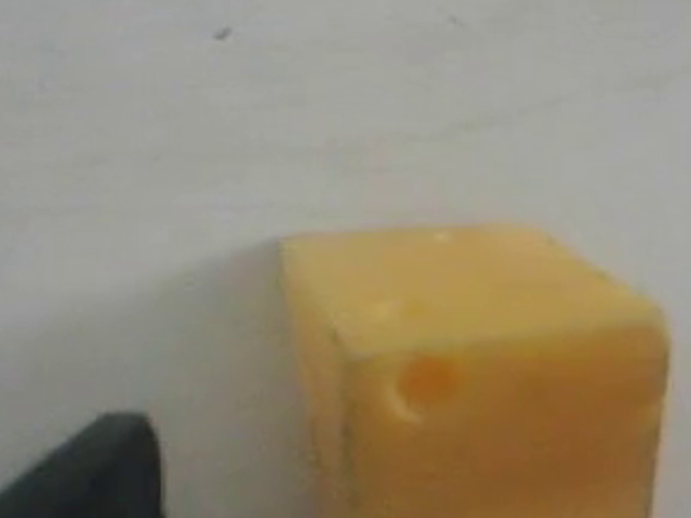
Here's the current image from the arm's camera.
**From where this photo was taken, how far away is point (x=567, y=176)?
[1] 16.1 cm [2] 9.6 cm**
[1]

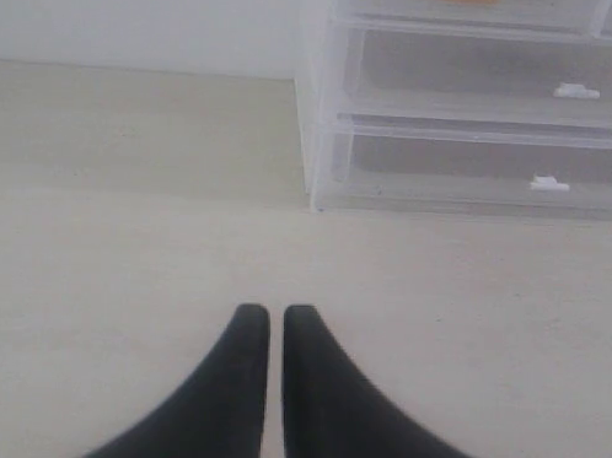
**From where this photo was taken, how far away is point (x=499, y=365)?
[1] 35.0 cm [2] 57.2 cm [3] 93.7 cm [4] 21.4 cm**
[1]

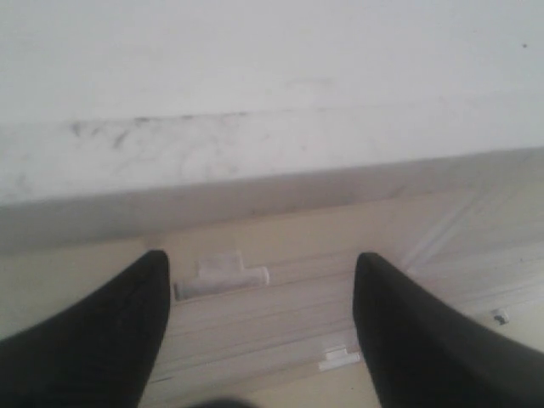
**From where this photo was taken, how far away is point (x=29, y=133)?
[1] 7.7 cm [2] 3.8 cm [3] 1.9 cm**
[1]

